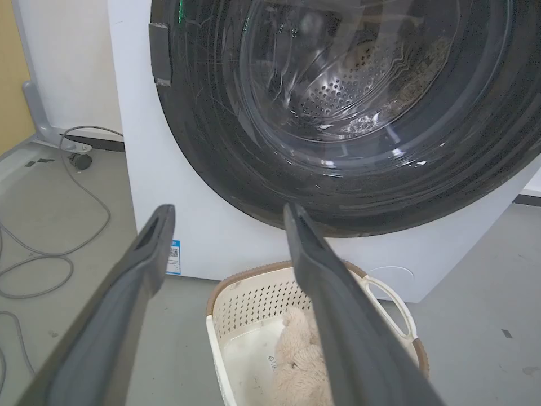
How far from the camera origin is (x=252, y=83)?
35.8 cm

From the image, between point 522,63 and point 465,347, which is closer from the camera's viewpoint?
point 522,63

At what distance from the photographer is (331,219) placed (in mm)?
444

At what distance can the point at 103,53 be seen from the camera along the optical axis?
0.765m

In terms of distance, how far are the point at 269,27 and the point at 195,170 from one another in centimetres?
20.3

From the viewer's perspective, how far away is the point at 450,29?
0.353 meters

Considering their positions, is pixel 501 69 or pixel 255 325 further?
pixel 255 325

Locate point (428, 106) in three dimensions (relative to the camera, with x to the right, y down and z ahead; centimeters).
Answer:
(22.7, -14.0, 41.7)

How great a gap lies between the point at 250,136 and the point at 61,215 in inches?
25.11

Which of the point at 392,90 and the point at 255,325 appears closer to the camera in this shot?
the point at 392,90

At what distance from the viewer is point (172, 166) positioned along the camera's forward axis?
40.8 centimetres

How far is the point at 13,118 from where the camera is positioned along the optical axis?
2.383 ft

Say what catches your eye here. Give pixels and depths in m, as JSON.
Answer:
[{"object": "washing machine door", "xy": [361, 192], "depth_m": 0.428}]

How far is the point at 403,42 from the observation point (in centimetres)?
36.6

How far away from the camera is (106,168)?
34.71 inches

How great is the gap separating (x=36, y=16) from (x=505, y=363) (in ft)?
4.831

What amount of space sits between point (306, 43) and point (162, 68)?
0.189 metres

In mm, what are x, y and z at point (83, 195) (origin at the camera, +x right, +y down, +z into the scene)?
(-562, -22, 762)
